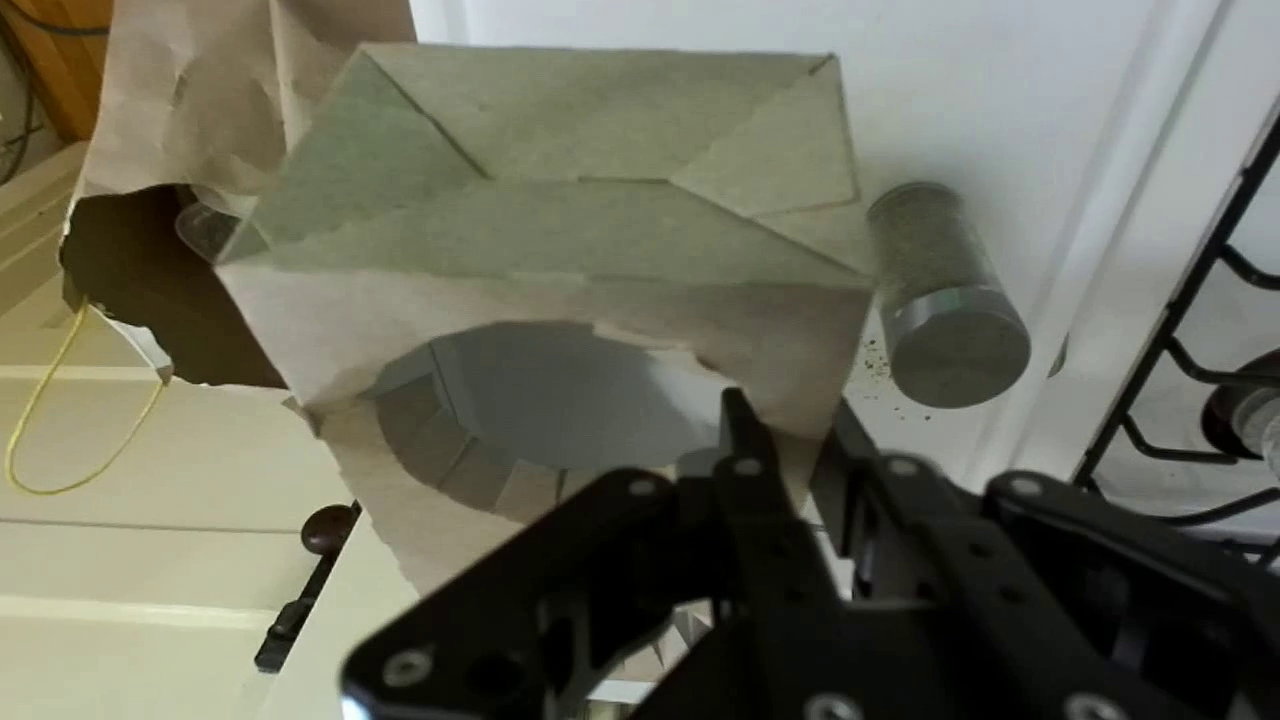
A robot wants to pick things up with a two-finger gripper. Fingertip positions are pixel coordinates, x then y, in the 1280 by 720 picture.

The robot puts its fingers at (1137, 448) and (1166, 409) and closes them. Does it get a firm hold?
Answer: Yes

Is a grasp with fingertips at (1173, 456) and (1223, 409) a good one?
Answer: Yes

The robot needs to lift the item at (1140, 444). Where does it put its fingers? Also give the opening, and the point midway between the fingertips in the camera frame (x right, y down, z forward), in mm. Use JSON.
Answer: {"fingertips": [[1113, 450], [1153, 403]], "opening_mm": 40, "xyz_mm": [281, 37, 423]}

